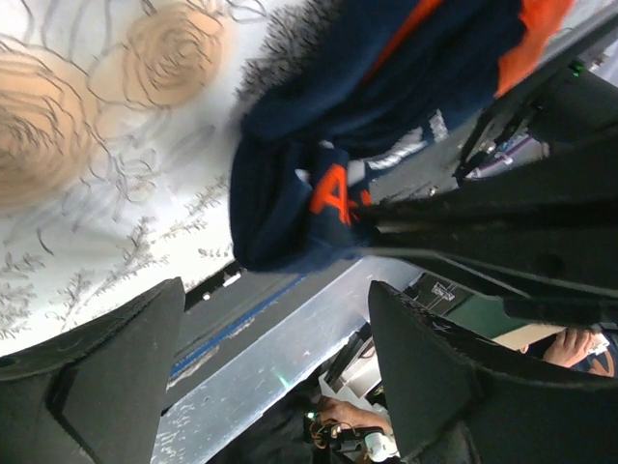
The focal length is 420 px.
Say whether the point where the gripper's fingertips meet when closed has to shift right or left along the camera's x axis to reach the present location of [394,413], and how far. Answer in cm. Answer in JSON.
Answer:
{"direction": "right", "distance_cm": 3.6}

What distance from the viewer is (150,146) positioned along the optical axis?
4.41 inches

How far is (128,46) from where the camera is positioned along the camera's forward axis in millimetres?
88

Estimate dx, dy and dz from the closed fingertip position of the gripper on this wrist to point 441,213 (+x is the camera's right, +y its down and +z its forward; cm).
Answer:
(6.1, -2.7, 0.8)

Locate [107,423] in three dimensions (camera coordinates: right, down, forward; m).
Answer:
(-0.040, 0.038, 0.079)

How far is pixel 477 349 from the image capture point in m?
0.087

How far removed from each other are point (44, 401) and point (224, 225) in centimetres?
11.5

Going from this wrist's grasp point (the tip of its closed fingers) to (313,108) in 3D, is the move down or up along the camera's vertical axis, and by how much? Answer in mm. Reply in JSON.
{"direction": "up", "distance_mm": 56}

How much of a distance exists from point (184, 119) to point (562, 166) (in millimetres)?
115

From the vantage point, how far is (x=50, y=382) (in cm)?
5.9

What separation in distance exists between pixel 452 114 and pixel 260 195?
78 mm

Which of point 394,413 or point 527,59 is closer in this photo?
point 394,413

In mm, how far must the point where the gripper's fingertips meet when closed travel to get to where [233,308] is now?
103

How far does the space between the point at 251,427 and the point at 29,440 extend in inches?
37.74

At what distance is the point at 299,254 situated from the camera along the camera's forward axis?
128 millimetres

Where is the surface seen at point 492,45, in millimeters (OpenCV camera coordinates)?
(57, -58, 134)

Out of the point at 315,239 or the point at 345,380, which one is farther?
the point at 345,380

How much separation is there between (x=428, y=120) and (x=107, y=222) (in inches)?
4.39

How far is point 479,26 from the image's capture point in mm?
128

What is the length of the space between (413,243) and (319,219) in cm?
5.0

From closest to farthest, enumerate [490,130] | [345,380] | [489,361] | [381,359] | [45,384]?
[45,384]
[489,361]
[381,359]
[490,130]
[345,380]

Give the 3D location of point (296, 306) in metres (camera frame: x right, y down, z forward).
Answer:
(-0.010, 0.059, 0.327)

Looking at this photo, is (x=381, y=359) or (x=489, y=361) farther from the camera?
(x=381, y=359)

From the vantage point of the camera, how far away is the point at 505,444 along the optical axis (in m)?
0.061

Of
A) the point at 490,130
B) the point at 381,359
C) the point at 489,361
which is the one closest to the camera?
the point at 489,361

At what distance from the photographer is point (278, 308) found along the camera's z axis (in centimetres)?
29.3

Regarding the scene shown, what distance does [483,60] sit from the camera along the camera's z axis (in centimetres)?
13.7
